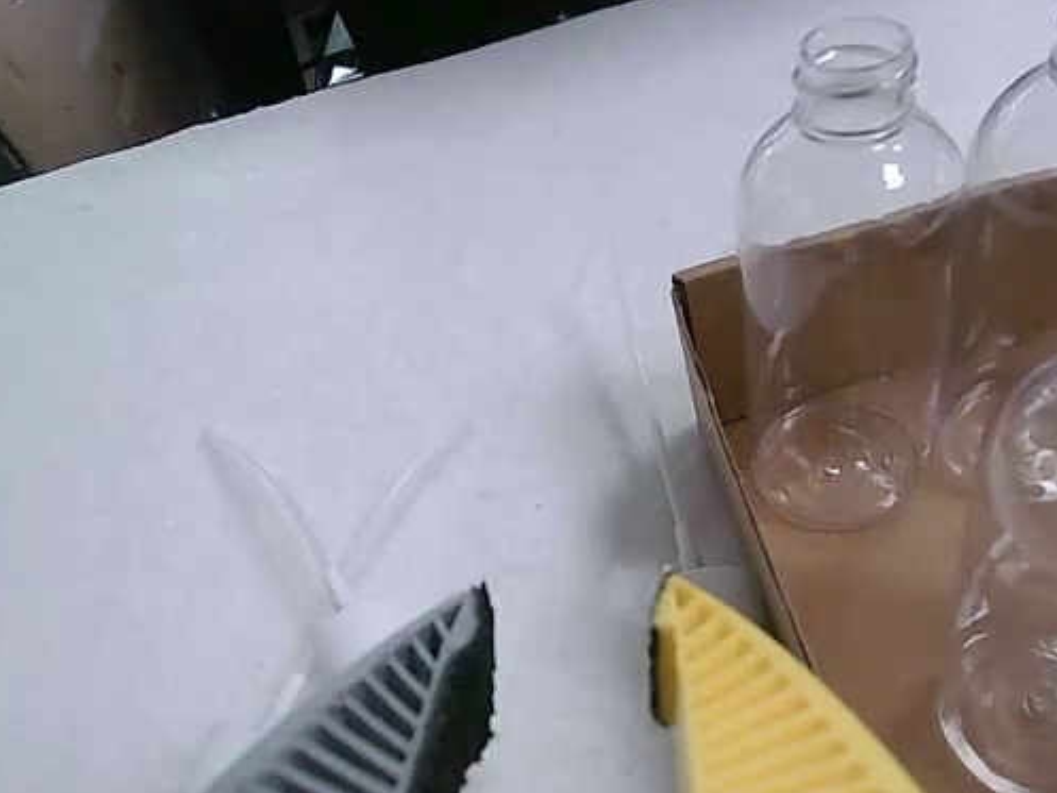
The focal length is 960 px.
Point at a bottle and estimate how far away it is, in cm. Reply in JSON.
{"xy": [839, 415], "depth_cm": 23.7}
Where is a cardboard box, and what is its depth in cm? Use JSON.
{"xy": [858, 600], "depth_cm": 21.8}
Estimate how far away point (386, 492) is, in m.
0.270
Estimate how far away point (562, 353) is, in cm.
28.9
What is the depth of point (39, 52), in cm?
91.0
